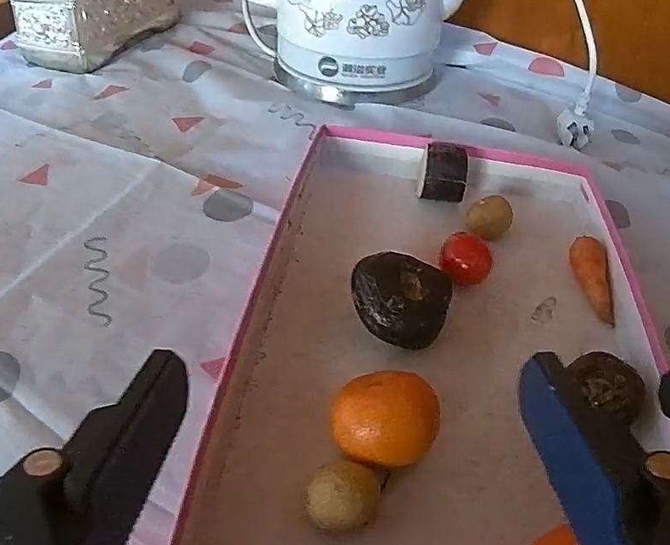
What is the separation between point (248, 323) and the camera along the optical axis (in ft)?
0.691

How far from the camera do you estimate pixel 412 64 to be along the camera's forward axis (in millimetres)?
407

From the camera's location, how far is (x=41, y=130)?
1.168ft

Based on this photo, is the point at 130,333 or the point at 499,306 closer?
the point at 130,333

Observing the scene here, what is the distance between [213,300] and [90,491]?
0.604ft

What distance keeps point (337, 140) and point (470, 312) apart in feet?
0.471

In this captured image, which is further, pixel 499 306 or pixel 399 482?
pixel 499 306

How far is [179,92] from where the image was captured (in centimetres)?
41.3

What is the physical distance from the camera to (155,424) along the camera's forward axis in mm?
96

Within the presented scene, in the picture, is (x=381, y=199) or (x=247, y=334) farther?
(x=381, y=199)

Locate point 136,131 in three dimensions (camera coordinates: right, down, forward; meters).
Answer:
(-0.151, -0.104, 0.364)

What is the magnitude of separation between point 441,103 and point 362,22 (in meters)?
0.103

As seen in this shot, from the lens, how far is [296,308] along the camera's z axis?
24.7 centimetres

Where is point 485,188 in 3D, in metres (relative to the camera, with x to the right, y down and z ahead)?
(0.099, -0.055, 0.330)

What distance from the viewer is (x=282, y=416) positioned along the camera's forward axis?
0.205 meters

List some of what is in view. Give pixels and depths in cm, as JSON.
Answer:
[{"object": "red tomato", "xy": [465, 257], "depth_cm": 25.4}, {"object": "pink-rimmed tray", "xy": [288, 216], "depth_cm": 26.4}, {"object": "silver tissue box", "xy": [92, 3], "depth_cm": 40.5}, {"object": "carrot", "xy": [593, 277], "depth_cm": 25.9}, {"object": "white kettle", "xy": [360, 3], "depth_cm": 35.6}]

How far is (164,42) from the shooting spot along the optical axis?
48.3 cm

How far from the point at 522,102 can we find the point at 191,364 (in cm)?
37.7
